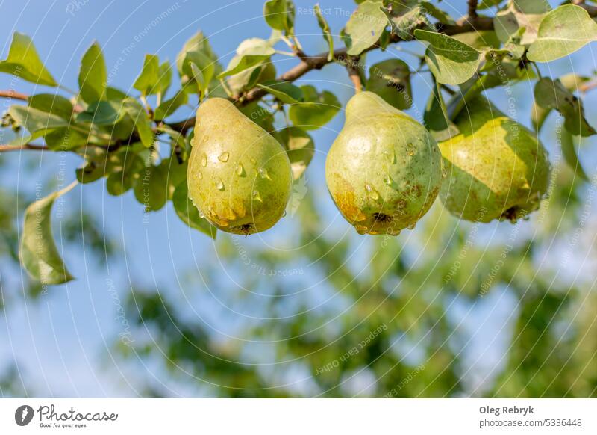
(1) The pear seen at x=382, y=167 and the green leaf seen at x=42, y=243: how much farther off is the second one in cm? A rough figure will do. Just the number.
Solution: 13
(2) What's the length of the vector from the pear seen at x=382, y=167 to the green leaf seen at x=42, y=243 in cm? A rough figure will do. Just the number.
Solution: 26
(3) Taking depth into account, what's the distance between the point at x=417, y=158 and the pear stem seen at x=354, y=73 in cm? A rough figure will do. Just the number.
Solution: 11
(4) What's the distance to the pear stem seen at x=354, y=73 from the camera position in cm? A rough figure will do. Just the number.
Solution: 57
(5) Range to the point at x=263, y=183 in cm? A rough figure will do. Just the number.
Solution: 49
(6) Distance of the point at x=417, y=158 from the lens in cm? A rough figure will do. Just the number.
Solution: 48
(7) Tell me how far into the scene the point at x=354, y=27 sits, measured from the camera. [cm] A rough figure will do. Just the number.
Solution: 54
